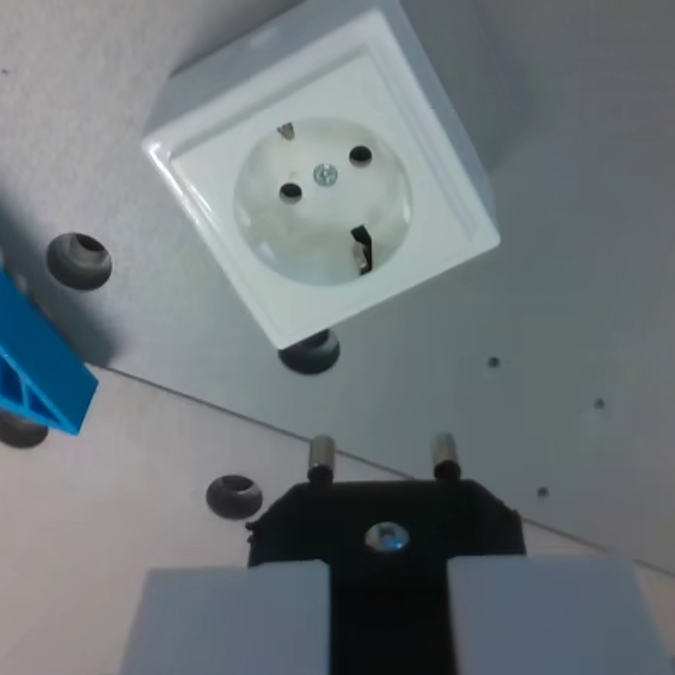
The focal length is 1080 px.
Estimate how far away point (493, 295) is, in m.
0.300
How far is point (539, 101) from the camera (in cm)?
27.1
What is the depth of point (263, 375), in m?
0.314
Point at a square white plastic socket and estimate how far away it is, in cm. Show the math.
Location: (312, 147)
Opposite edges: (250, 35), (386, 298)
Apparent span = sqrt((386 - 250)^2 + (298 - 35)^2) = 296 px
Real span: about 6.8 cm
Distance from the camera = focal length * real span / apparent span = 1080 * 6.8 / 296 = 24.8 cm
